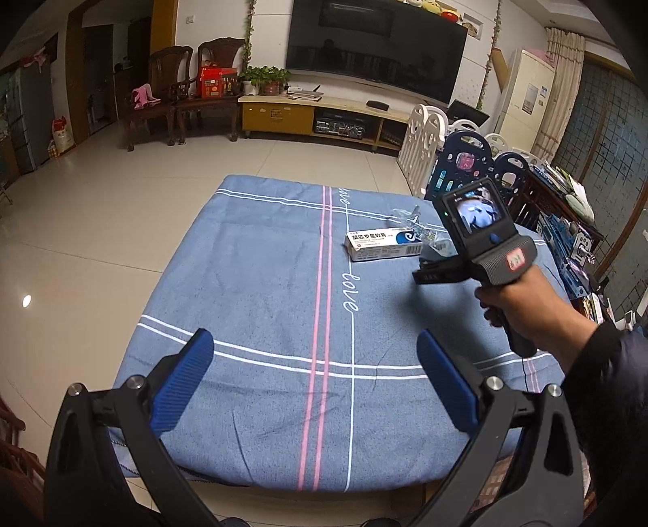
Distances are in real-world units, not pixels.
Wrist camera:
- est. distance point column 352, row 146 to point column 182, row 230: 64.8 in.
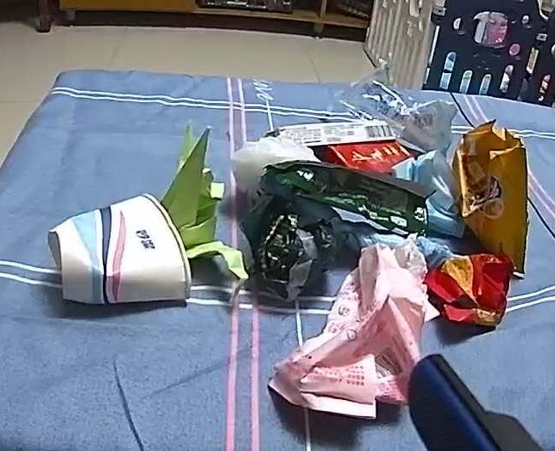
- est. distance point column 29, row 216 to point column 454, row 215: 14.6 in.
